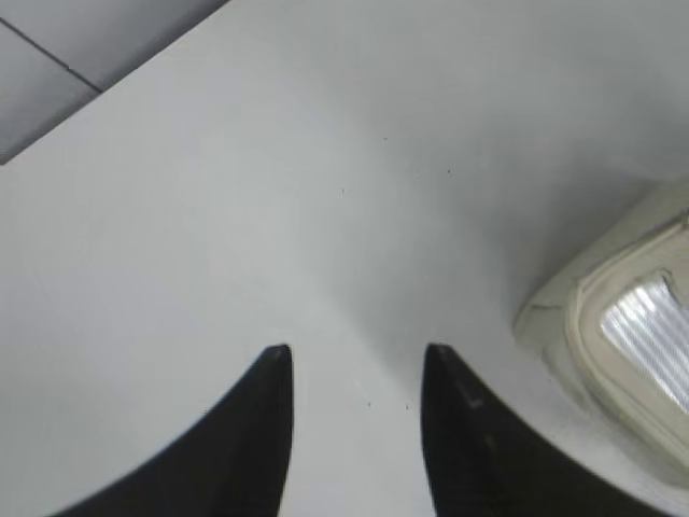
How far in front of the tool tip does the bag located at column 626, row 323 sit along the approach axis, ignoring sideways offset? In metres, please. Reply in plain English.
The fingertips would draw even with the bag located at column 626, row 323 after a forward move of 0.128 metres.
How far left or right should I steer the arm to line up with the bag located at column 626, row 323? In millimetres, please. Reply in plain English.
Relative to the jaws, the side-to-side position of the bag located at column 626, row 323 is 134 millimetres right.
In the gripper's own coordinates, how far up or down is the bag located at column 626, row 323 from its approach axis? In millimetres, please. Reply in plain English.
In the end effector's frame, the vertical correction needed to align with the bag located at column 626, row 323 is 58 millimetres down.
